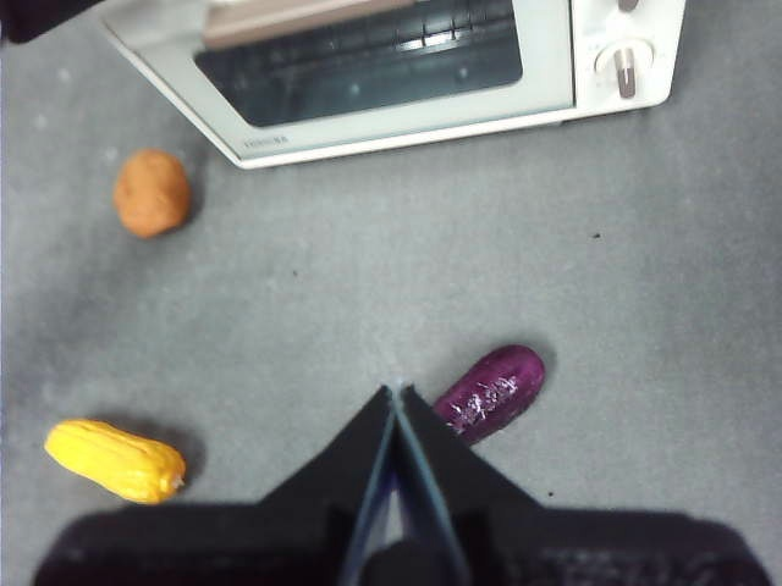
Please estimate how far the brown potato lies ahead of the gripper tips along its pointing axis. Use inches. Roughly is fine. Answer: 15 in
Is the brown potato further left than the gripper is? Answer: yep
